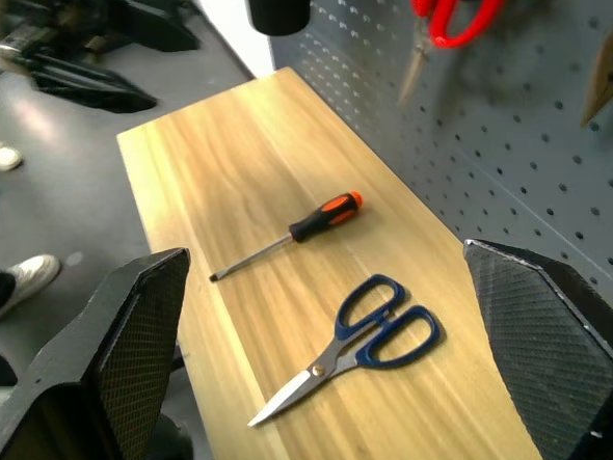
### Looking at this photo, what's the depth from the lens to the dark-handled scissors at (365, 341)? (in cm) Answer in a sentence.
I'd say 36.1 cm.

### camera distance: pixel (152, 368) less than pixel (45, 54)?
yes

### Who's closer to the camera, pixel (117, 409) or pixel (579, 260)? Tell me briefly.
Pixel (117, 409), by the look of it.

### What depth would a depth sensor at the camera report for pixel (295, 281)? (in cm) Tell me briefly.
About 41.0 cm from the camera.

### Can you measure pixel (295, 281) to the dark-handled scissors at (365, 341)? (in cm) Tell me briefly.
roughly 9.1 cm

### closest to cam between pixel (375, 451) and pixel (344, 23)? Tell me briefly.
Pixel (375, 451), by the look of it.

